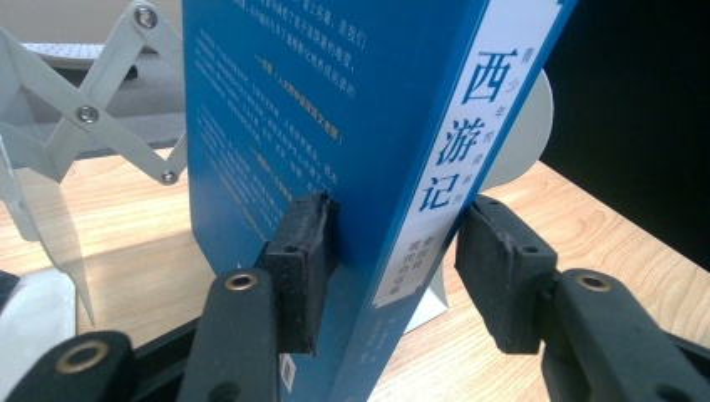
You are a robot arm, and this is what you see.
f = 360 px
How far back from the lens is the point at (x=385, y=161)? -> 7.4cm, roughly.
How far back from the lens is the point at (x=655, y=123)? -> 82.3cm, roughly.
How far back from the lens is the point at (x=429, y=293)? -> 26.4cm, roughly.
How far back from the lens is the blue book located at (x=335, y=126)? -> 8.5cm, roughly.
